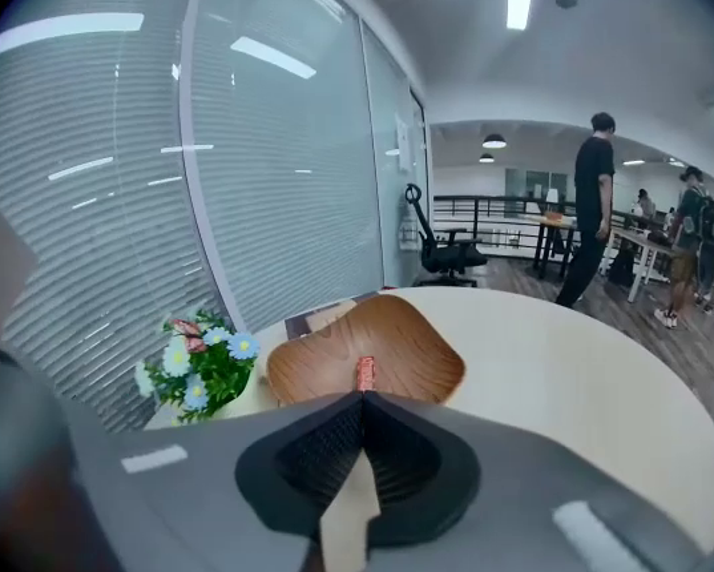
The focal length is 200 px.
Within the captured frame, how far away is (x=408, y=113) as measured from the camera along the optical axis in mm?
1704

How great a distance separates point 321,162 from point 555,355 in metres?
0.988

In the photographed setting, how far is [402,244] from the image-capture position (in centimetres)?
180.1

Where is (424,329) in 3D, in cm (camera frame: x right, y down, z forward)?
(10.6, 6.8, 30.0)

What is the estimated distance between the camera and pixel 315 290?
862 mm

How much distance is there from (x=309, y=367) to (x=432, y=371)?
0.182 metres

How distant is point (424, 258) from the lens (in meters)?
1.785

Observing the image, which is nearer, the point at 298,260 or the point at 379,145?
the point at 298,260

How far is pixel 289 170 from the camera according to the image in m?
0.661

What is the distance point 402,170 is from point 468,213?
6.854ft

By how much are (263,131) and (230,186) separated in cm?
23.2

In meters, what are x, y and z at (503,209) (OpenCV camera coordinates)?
(2.368, -1.285, 2.716)

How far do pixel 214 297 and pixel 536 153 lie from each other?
4345 mm

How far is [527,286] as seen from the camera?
5.740 ft

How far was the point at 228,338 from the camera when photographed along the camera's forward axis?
0.723 ft

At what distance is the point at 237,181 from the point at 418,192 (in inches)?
61.22

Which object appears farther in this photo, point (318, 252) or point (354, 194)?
point (354, 194)

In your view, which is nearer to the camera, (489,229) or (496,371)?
(496,371)

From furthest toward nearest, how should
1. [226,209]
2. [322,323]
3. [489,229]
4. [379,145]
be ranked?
[489,229], [379,145], [226,209], [322,323]

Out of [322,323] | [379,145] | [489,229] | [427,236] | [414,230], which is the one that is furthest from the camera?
[489,229]

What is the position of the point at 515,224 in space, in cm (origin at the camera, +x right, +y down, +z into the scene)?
(251.7, -102.7, 262.4)

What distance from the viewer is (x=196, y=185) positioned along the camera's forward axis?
408mm

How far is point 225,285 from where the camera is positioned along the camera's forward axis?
1.697 ft
